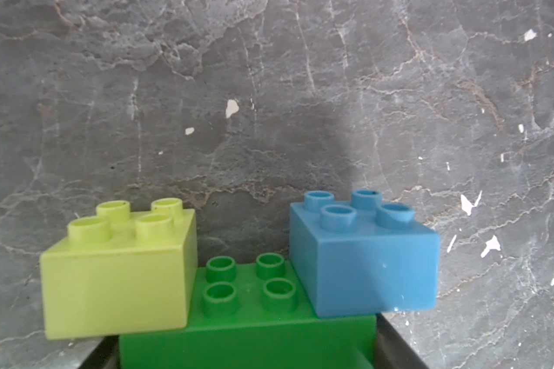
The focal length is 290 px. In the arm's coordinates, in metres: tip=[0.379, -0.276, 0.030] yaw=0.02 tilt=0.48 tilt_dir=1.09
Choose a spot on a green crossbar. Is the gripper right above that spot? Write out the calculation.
Green crossbar: at (242, 364)
Going straight down, the gripper lands at: (251, 322)
Offset right in the image: about -0.008 m
Offset up in the image: about 0.004 m
Image right, in the arm's axes = (cos(yaw), sin(yaw)) = (cos(0.02), sin(0.02)) = (1.000, 0.020)
Image up, in the arm's axes = (-sin(yaw), cos(yaw)) = (-0.020, 1.000)
Move = offset right * image right + offset up * image up = -0.008 * (1.000, 0.020) + 0.004 * (-0.020, 1.000) = (-0.008, 0.004) m
Target = tip + move = (0.379, -0.276) + (-0.008, 0.004) = (0.371, -0.272) m
Length of the move = sqrt((-0.008)^2 + 0.004^2) = 0.009 m
Lined up (within 0.02 m)? 0.009 < 0.02, so yes
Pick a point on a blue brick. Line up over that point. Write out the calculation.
Blue brick: at (368, 264)
Going straight down, the gripper lands at: (251, 322)
Offset right in the image: about 0.024 m
Offset up in the image: about 0.027 m
Image right, in the arm's axes = (cos(yaw), sin(yaw)) = (cos(0.02), sin(0.02)) = (1.000, 0.020)
Image up, in the arm's axes = (-sin(yaw), cos(yaw)) = (-0.020, 1.000)
Move = offset right * image right + offset up * image up = 0.024 * (1.000, 0.020) + 0.027 * (-0.020, 1.000) = (0.023, 0.027) m
Target = tip + move = (0.379, -0.276) + (0.023, 0.027) = (0.402, -0.249) m
Length of the move = sqrt(0.023^2 + 0.027^2) = 0.035 m
Already lined up (within 0.02 m)? 0.035 >= 0.02, so no
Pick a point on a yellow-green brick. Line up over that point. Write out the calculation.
Yellow-green brick: at (115, 287)
Going straight down, the gripper lands at: (251, 322)
Offset right in the image: about -0.037 m
Offset up in the image: about 0.024 m
Image right, in the arm's axes = (cos(yaw), sin(yaw)) = (cos(0.02), sin(0.02)) = (1.000, 0.020)
Image up, in the arm's axes = (-sin(yaw), cos(yaw)) = (-0.020, 1.000)
Move = offset right * image right + offset up * image up = -0.037 * (1.000, 0.020) + 0.024 * (-0.020, 1.000) = (-0.037, 0.023) m
Target = tip + move = (0.379, -0.276) + (-0.037, 0.023) = (0.342, -0.253) m
Length of the move = sqrt((-0.037)^2 + 0.023^2) = 0.044 m
Already lined up (within 0.02 m)? 0.044 >= 0.02, so no
